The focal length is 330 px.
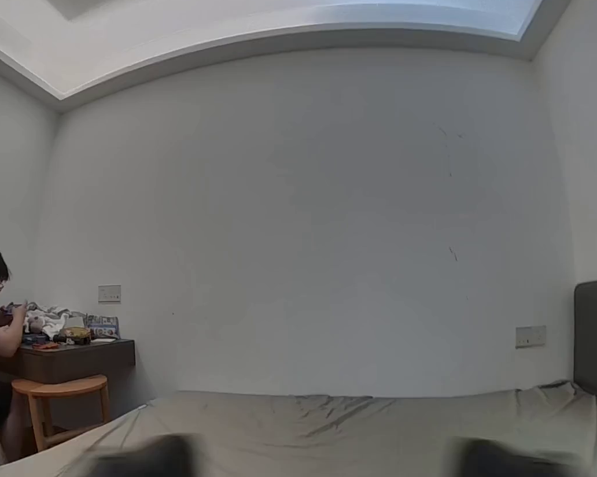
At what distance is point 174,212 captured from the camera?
166.9cm

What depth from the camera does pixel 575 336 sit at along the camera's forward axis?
44.62 inches

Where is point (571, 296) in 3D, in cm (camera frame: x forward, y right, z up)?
(122.8, 134.1, -23.6)

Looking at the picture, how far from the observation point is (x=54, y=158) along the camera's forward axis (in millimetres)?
1965

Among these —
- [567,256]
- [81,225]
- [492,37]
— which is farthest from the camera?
[81,225]

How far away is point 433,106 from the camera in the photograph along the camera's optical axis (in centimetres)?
155.0

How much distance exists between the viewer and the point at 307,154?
1.60 metres

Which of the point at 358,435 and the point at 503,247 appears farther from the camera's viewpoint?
the point at 503,247

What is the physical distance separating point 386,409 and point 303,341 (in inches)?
18.63

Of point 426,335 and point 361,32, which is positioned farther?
point 361,32

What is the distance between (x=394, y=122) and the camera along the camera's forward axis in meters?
1.56

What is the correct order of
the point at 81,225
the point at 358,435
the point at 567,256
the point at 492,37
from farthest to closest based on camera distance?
the point at 81,225
the point at 492,37
the point at 567,256
the point at 358,435

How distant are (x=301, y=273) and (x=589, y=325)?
1.36m

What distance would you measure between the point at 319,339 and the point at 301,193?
0.68m

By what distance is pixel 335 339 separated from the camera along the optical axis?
1.40m

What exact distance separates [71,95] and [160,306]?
1.68 m

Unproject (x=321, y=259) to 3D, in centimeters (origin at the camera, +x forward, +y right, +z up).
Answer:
(148.4, 10.3, -9.3)

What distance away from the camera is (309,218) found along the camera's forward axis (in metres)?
1.53

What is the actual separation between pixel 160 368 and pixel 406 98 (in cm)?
189.1

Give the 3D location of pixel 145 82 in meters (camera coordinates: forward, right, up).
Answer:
(1.922, -1.017, 1.055)

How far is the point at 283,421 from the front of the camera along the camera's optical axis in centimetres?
105.9

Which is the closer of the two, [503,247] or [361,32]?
[503,247]

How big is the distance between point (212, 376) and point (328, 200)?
1.01m
